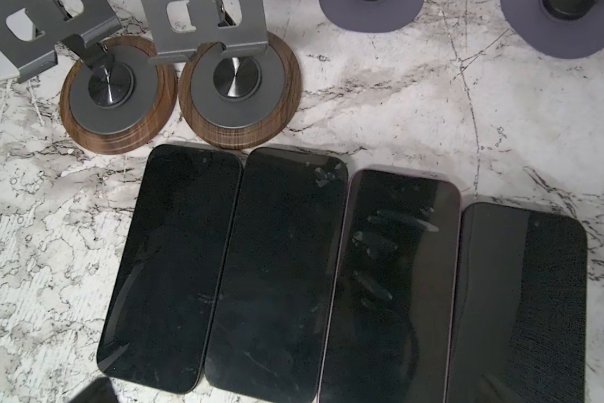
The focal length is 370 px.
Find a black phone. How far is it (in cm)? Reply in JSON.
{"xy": [283, 249], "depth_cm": 23.5}
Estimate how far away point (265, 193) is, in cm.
24.6
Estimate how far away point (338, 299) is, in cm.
22.3
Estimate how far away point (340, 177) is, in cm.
24.2
